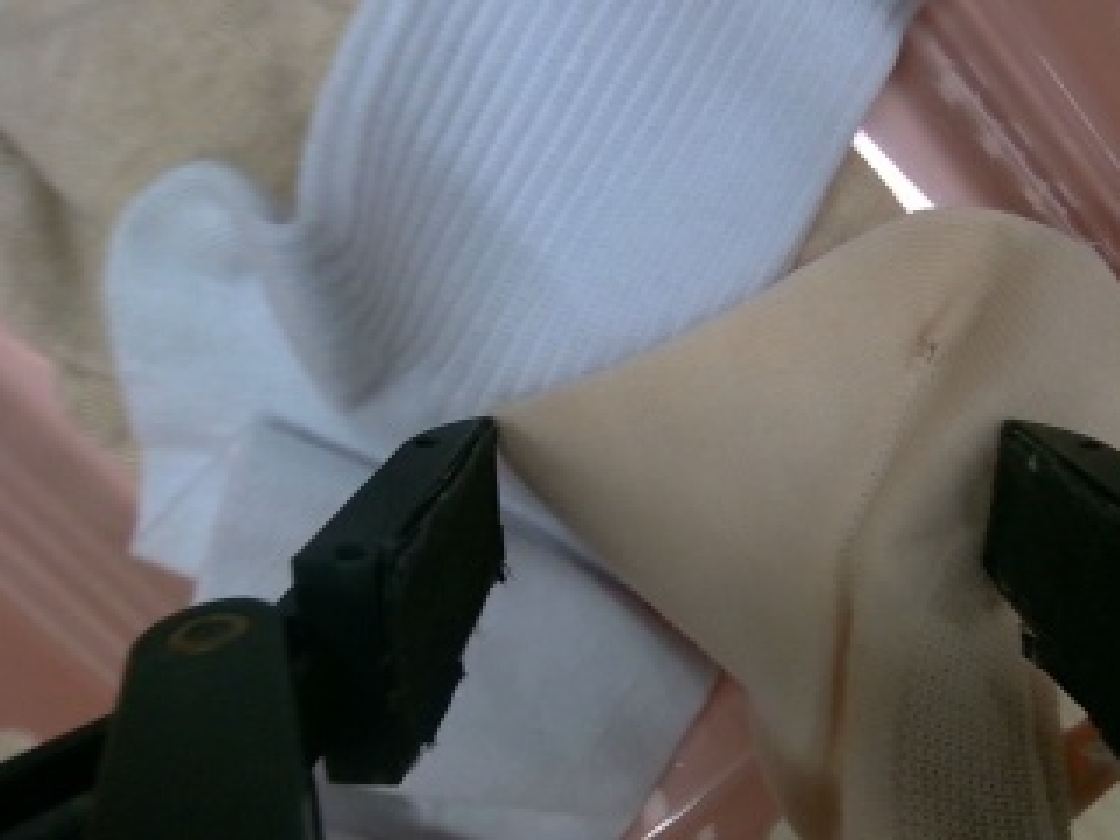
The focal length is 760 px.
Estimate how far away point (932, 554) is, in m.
0.092
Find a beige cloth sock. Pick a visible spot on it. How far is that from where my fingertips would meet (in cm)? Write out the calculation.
Where the fingertips would meet: pixel (737, 463), depth ~ 11.2 cm
Beige cloth sock: pixel (764, 463), depth ~ 9.6 cm
Ahead = object depth - fingertip depth = 9.6 - 11.2 = -1.6 cm
Right of the fingertips ~ 0.2 cm
Down from the fingertips ~ -0.1 cm
Total distance = sqrt(ahead**2 + right**2 + down**2) = sqrt((-1.6)**2 + 0.2**2 + (-0.1)**2) = 1.6 cm
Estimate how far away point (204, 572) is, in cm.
11.1
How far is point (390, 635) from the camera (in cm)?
6.4
